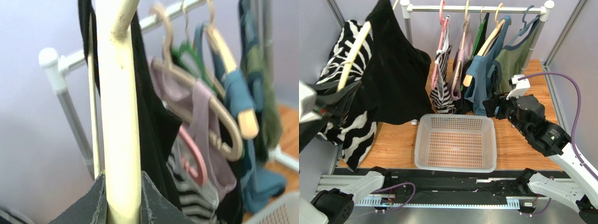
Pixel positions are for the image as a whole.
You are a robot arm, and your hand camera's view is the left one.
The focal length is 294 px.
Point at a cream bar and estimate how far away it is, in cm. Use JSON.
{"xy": [118, 97], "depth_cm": 10.5}
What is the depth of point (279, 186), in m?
0.771
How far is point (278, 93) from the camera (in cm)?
113.5
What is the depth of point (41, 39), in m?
0.733
